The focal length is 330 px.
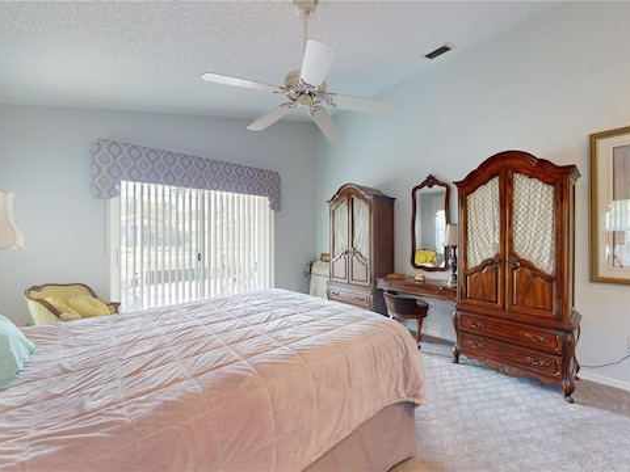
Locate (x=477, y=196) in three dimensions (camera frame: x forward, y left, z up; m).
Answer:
(2.96, -1.52, 0.37)

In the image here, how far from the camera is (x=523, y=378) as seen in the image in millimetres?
2719

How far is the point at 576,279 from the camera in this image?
2.73 meters

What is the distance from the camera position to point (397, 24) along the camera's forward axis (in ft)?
9.19

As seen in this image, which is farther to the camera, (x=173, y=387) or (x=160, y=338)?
(x=160, y=338)

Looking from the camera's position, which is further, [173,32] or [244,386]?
[173,32]

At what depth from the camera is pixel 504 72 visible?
3190mm

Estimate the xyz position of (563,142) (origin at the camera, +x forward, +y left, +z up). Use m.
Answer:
(2.78, -2.25, 0.85)

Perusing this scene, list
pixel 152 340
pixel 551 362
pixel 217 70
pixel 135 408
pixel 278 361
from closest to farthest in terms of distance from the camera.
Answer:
pixel 135 408
pixel 278 361
pixel 152 340
pixel 551 362
pixel 217 70

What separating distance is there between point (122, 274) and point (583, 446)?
14.7 ft

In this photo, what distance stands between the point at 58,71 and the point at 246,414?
129 inches

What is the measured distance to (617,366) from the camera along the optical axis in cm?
249

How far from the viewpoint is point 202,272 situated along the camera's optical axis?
466 centimetres

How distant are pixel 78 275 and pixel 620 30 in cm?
555

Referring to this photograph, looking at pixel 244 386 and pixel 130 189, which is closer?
pixel 244 386

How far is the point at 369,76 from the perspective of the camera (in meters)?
3.86

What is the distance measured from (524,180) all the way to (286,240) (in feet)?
11.6

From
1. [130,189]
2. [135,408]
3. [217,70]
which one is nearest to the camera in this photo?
[135,408]

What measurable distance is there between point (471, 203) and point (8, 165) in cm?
451

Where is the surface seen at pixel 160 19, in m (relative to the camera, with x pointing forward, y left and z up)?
(2.45, 1.04, 1.50)

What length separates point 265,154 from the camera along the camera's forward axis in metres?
5.09

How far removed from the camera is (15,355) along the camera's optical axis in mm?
1413

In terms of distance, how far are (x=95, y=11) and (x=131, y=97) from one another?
1461 millimetres
